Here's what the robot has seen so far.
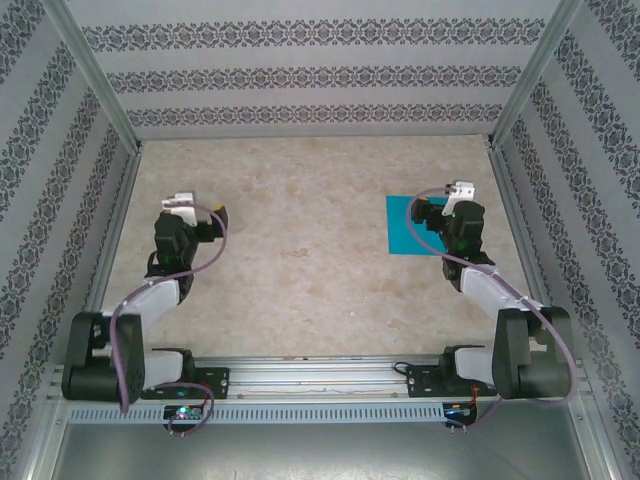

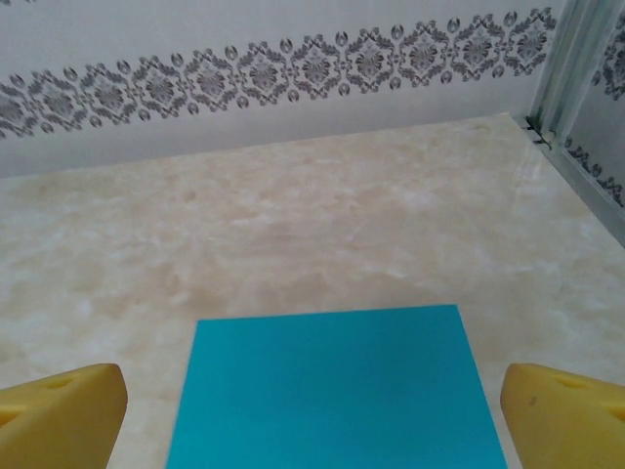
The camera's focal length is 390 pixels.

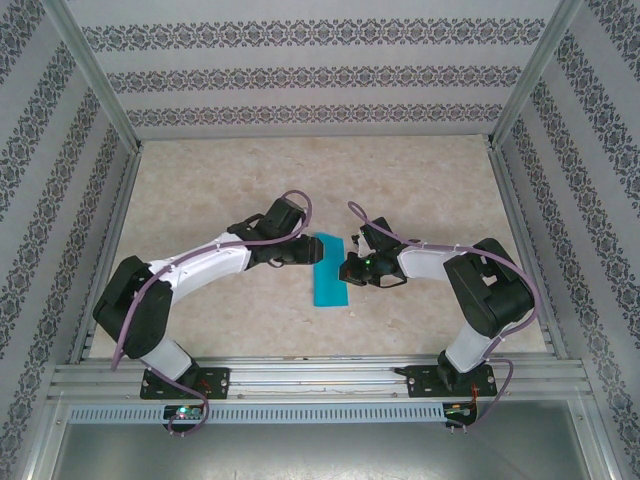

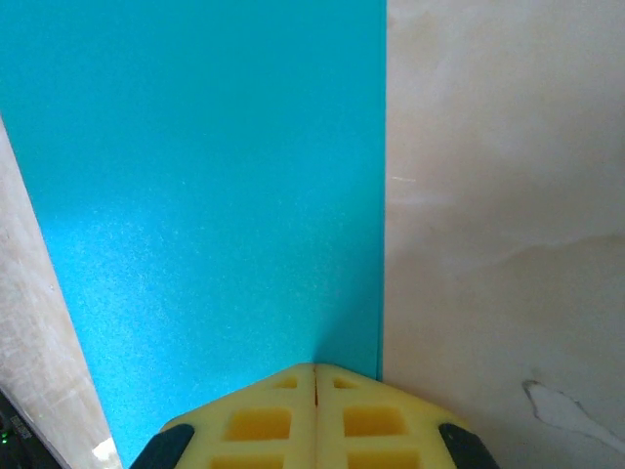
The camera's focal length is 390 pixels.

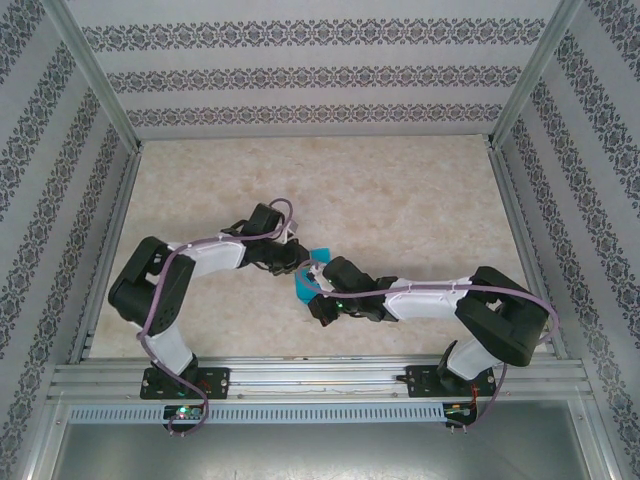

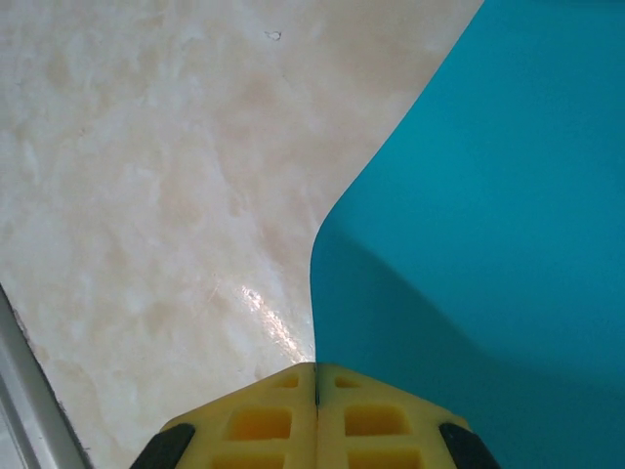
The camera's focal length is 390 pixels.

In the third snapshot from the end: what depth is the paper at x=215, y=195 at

3.8 inches

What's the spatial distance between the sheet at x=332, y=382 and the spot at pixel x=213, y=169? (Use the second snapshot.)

11.1 inches

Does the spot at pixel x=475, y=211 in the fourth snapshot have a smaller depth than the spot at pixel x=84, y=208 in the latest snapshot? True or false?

true

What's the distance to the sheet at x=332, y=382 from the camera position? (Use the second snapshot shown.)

9.9 inches

